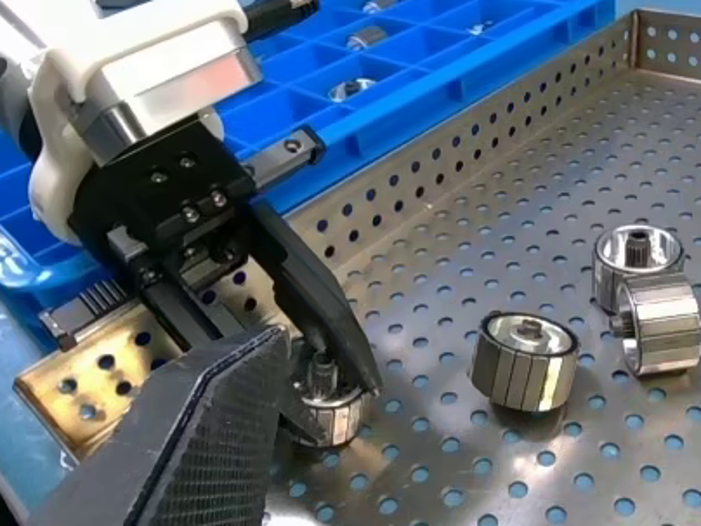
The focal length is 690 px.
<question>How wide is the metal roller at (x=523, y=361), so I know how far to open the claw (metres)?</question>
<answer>0.032</answer>
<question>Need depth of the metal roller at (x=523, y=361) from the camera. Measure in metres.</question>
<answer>0.218</answer>
